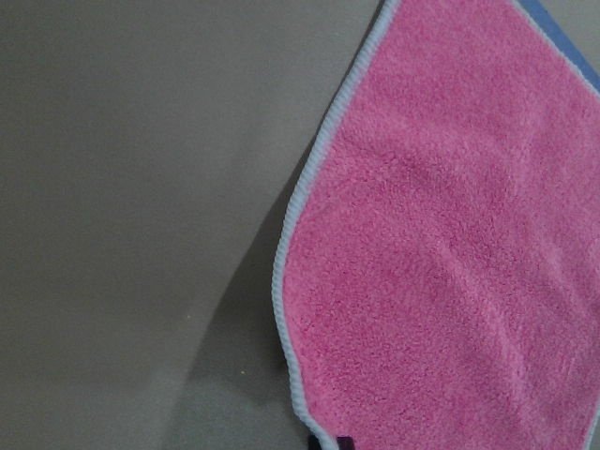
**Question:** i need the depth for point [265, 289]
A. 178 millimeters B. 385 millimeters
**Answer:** A.

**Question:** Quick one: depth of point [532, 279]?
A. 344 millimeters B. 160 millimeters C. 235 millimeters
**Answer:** C.

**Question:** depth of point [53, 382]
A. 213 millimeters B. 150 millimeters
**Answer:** B.

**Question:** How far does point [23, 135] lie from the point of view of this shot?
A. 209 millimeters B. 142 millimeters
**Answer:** B.

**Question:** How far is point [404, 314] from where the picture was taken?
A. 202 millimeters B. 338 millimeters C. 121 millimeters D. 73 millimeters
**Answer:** A.

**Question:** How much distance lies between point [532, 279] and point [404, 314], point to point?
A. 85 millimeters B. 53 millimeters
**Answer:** A.

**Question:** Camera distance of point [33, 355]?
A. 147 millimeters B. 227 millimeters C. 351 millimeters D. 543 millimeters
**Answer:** A.

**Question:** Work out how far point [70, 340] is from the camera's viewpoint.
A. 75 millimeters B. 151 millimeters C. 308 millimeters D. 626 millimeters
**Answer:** B.

